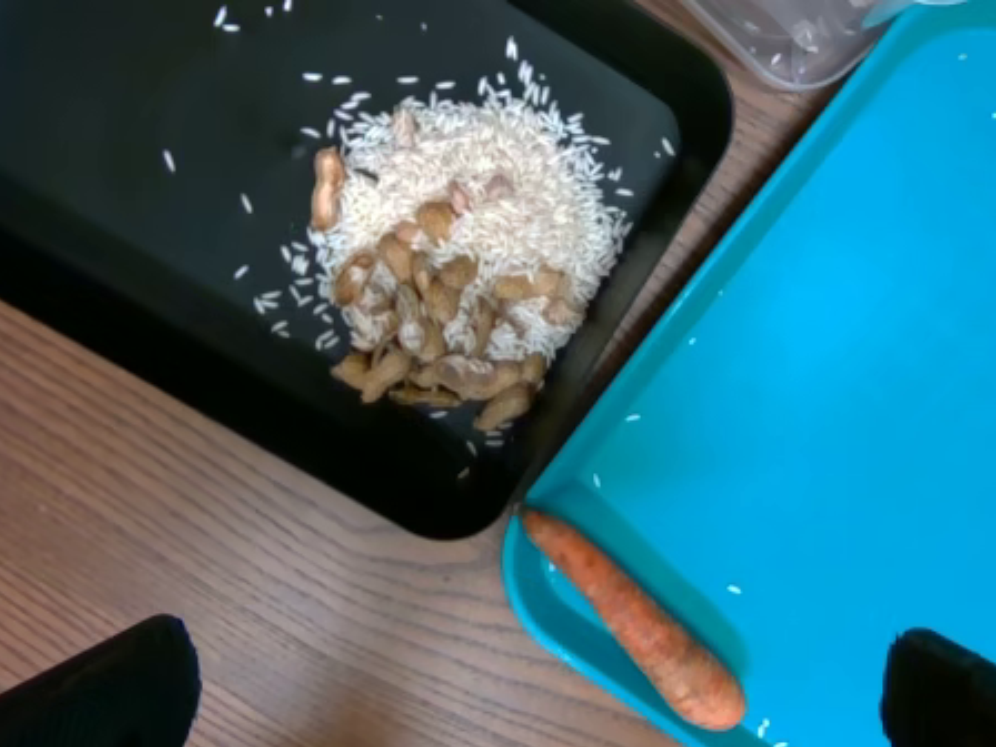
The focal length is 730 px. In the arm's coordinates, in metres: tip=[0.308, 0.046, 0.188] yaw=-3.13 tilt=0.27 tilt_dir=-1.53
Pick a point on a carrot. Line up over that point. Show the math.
Carrot: pixel (696, 685)
Going straight down, the gripper lands at: (543, 405)
Gap right in the picture: about 0.061 m
Gap up in the picture: about -0.107 m
Picture right, in the arm's axes = (cos(yaw), sin(yaw)) = (cos(-3.13), sin(-3.13)) = (-1.000, -0.012)
Picture up, in the arm's axes = (-sin(yaw), cos(yaw)) = (0.012, -1.000)
Move = gap right * picture right + gap up * picture up = 0.061 * (-1.000, -0.012) + (-0.107) * (0.012, -1.000) = (-0.062, 0.106) m
New position = tip + move = (0.308, 0.046) + (-0.062, 0.106) = (0.246, 0.152) m
Distance to move = sqrt((-0.062)^2 + 0.106^2) = 0.123 m
Lined up before moving (within 0.02 m)? 0.123 >= 0.02, so no
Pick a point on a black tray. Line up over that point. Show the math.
Black tray: pixel (98, 81)
Going straight down, the gripper lands at: (543, 405)
Gap right in the picture: about -0.165 m
Gap up in the picture: about 0.118 m
Picture right, in the arm's axes = (cos(yaw), sin(yaw)) = (cos(-3.13), sin(-3.13)) = (-1.000, -0.012)
Picture up, in the arm's axes = (-sin(yaw), cos(yaw)) = (0.012, -1.000)
Move = gap right * picture right + gap up * picture up = -0.165 * (-1.000, -0.012) + 0.118 * (0.012, -1.000) = (0.166, -0.116) m
New position = tip + move = (0.308, 0.046) + (0.166, -0.116) = (0.474, -0.070) m
Distance to move = sqrt(0.166^2 + (-0.116)^2) = 0.203 m
Lined up before moving (within 0.02 m)? 0.203 >= 0.02, so no
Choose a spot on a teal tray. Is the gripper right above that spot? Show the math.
Teal tray: pixel (912, 434)
Going straight down, the gripper lands at: (543, 405)
Gap right in the picture: about 0.146 m
Gap up in the picture: about -0.012 m
Picture right, in the arm's axes = (cos(yaw), sin(yaw)) = (cos(-3.13), sin(-3.13)) = (-1.000, -0.012)
Picture up, in the arm's axes = (-sin(yaw), cos(yaw)) = (0.012, -1.000)
Move = gap right * picture right + gap up * picture up = 0.146 * (-1.000, -0.012) + (-0.012) * (0.012, -1.000) = (-0.146, 0.010) m
New position = tip + move = (0.308, 0.046) + (-0.146, 0.010) = (0.162, 0.056) m
Distance to move = sqrt((-0.146)^2 + 0.010^2) = 0.146 m
Lined up (within 0.02 m)? 0.146 >= 0.02, so no
